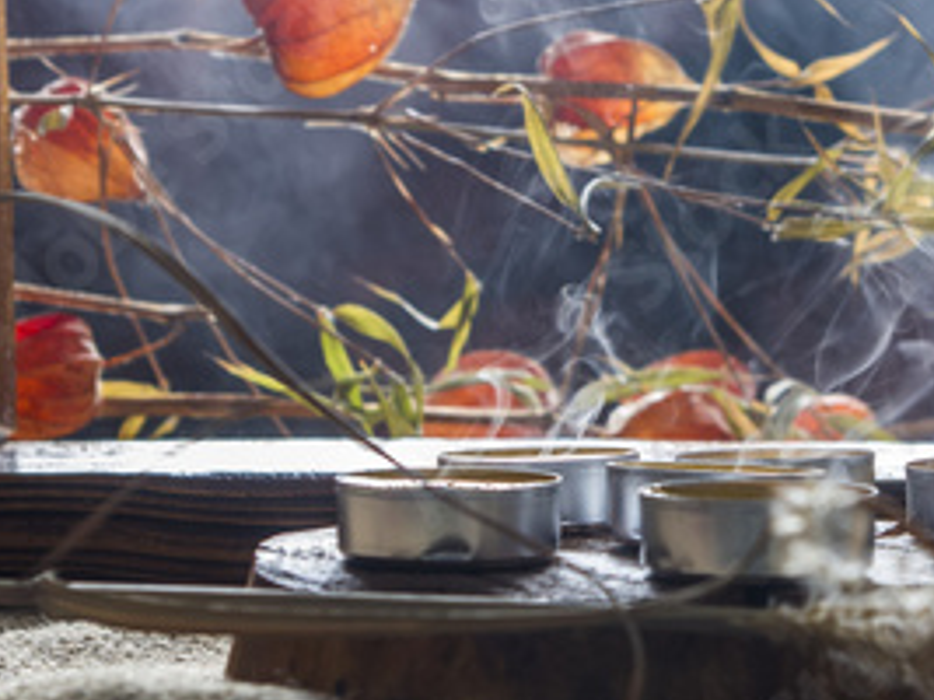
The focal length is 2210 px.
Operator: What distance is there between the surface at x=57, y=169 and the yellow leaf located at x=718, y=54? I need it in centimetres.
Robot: 17.1cm
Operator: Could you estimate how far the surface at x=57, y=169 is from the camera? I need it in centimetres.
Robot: 55.1cm
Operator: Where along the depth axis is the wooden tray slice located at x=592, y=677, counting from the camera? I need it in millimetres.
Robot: 358mm
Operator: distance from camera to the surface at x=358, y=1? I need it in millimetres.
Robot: 502mm
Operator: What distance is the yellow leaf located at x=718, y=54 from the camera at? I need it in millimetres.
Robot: 504mm
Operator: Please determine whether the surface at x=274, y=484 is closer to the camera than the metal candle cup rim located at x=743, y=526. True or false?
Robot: False
